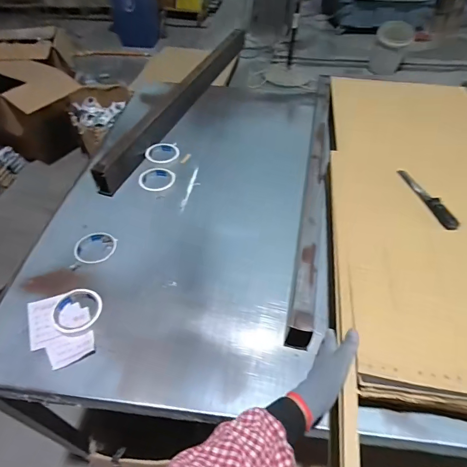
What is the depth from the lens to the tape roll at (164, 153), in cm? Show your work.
Edges: (144, 153), (179, 153)
Real span parallel to the image plane ≈ 10.3 cm
Apparent span = 179 − 144 = 35 px
Focal length ≈ 350 px
Distance from the camera = focal length × real span ÷ apparent span = 350 × 10.3 ÷ 35 = 103.0 cm
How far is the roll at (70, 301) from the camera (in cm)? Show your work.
Edges: (53, 311), (102, 310)
Real span parallel to the image plane ≈ 9.5 cm
Apparent span = √((102 − 53)² + (311 − 310)²) = 49 px
Distance from the camera = focal length × real span ÷ apparent span = 350 × 9.5 ÷ 49 = 67.9 cm
